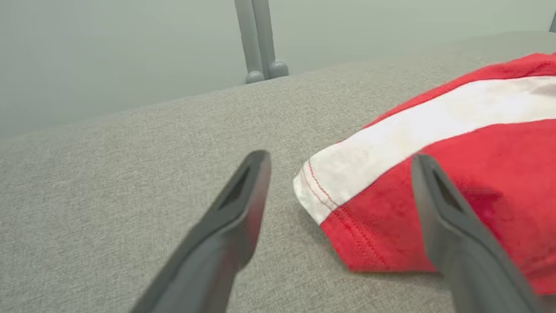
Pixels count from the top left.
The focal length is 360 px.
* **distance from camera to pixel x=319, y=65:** 29.7 inches
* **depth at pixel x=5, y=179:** 11.6 inches
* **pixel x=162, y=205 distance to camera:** 9.7 inches
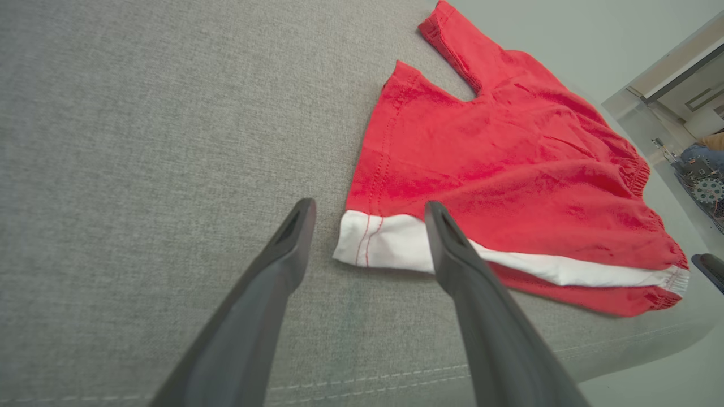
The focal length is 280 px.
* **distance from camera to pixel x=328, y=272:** 5.0 inches
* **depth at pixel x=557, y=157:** 9.2 inches
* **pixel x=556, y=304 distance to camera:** 7.4 inches
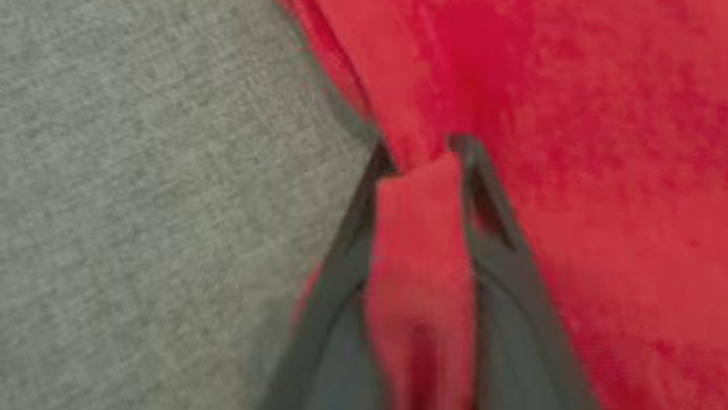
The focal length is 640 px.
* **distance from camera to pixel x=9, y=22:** 4.0 inches
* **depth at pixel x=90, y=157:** 3.7 inches
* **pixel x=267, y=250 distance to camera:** 3.6 inches
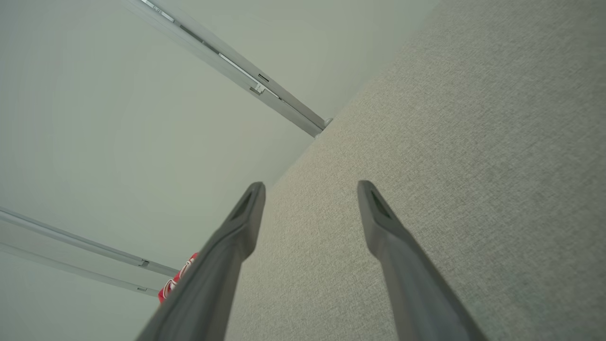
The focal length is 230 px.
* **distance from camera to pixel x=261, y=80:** 26.8 inches
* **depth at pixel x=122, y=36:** 23.0 inches
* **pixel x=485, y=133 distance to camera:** 7.1 inches
